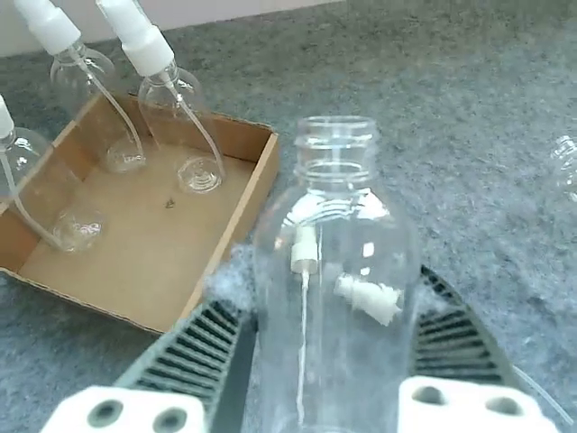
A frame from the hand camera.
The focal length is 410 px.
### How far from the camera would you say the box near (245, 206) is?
10.1 inches

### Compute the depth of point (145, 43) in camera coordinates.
8.3 inches

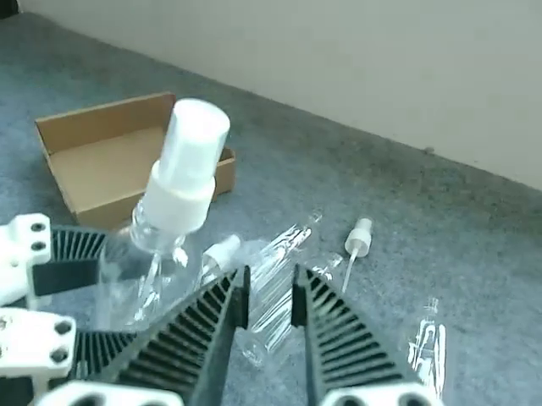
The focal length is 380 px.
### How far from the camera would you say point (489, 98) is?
17.0 inches

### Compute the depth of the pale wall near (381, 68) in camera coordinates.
18.2 inches

